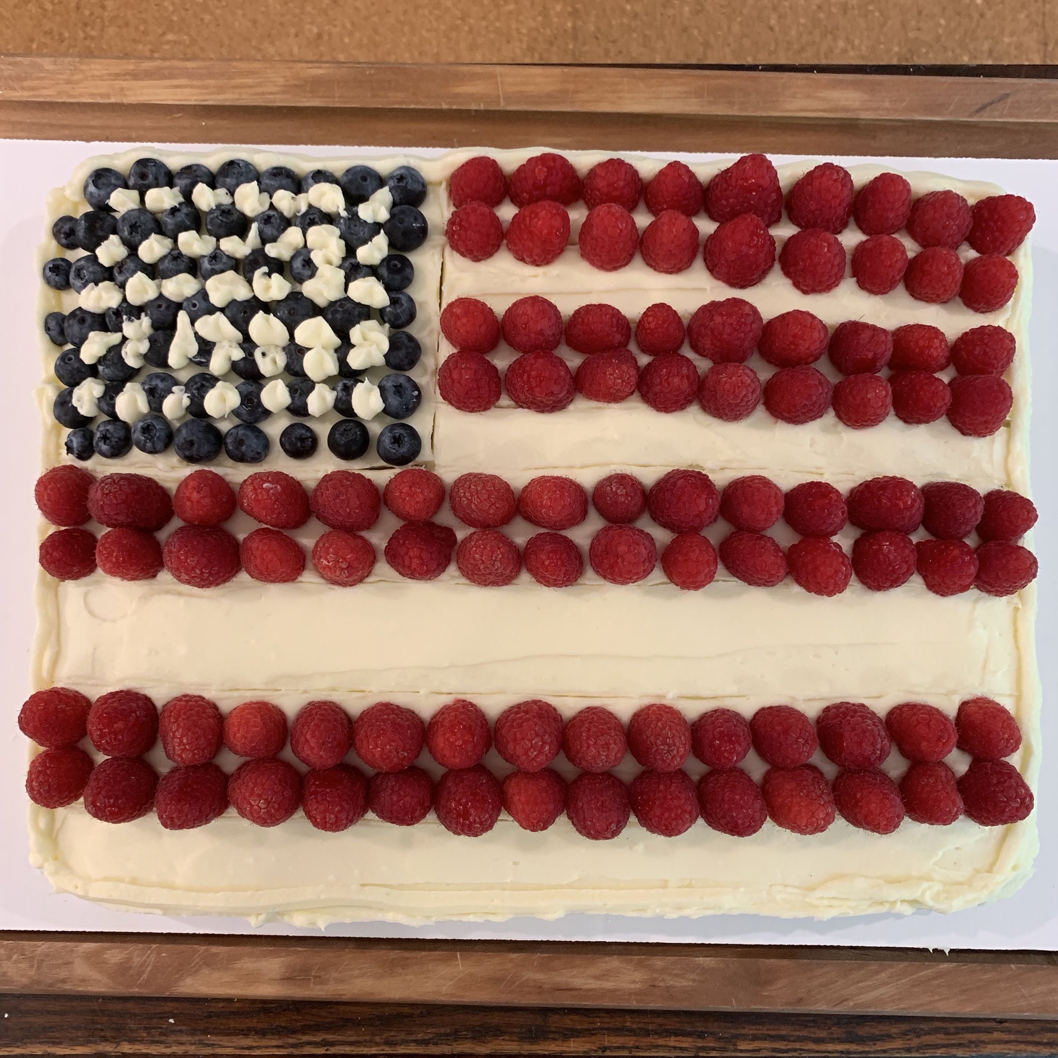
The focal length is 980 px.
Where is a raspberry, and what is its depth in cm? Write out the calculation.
Pixel: (129, 502)
Edges: (88, 495), (172, 509)
Apparent size = √((172 - 88)² + (509 - 495)²) = 85 px
Actual size ≈ 2.6 cm
Distance = focal length × actual size / apparent size = 980 × 2.6 / 85 = 30.0 cm
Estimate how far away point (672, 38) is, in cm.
36.3
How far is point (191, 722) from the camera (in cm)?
29.7
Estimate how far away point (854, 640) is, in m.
0.310
